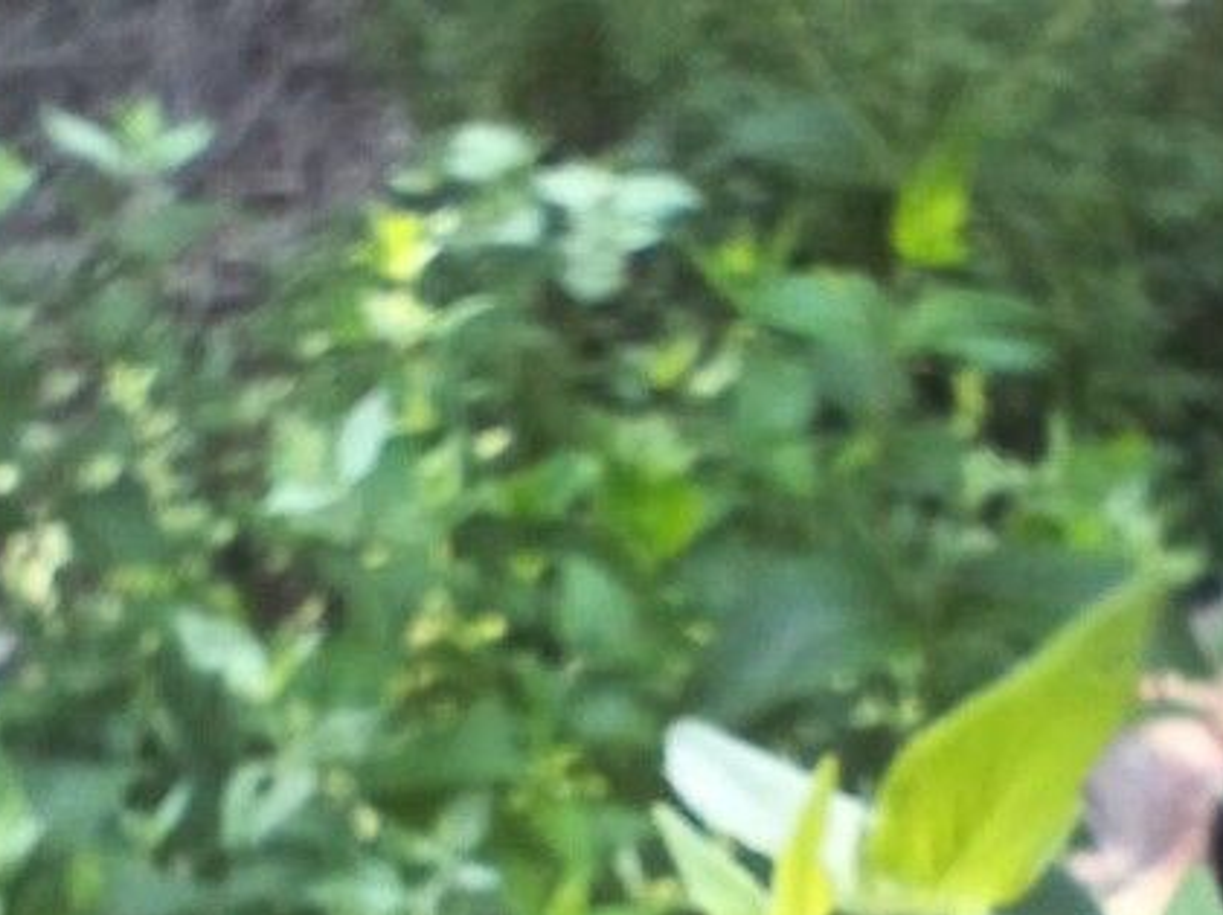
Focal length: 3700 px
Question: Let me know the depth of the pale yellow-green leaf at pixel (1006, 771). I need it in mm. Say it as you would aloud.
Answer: Three hundred eighteen millimetres

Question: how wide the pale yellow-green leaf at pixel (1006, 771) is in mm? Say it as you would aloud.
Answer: Fourteen millimetres

